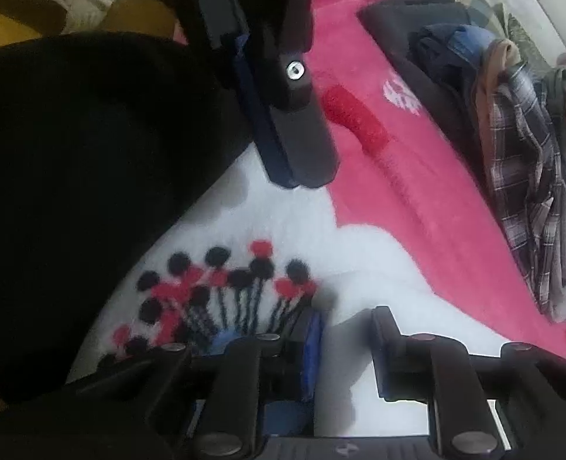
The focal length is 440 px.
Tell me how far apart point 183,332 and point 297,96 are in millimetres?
87

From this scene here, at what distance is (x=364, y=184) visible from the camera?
0.22 meters

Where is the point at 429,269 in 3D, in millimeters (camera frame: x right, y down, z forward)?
(81, 22, 232)

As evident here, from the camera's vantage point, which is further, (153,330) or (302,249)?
(302,249)

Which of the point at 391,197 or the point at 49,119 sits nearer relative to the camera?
the point at 49,119

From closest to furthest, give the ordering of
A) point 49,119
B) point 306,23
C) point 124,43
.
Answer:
point 306,23 < point 49,119 < point 124,43

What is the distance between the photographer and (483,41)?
0.35m

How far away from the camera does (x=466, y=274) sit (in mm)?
257

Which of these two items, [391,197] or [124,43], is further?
[391,197]

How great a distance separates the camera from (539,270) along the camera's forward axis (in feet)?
1.21

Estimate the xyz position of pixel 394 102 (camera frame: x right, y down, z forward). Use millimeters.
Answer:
(86, -100, 325)

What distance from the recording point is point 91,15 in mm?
623

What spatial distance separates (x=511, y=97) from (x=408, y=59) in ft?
0.35

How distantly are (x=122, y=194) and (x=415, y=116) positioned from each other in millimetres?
266

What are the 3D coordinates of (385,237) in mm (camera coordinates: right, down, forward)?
(51, 4, 215)

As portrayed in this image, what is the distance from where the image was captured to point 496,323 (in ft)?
0.84

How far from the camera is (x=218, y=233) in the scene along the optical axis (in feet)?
0.57

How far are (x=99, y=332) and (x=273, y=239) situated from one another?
79mm

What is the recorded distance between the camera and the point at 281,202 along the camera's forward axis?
0.19 meters

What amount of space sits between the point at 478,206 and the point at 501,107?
0.294ft

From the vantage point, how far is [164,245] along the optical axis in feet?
0.56

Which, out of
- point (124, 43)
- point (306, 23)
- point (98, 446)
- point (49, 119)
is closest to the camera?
point (98, 446)

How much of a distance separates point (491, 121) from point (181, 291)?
1.007 ft
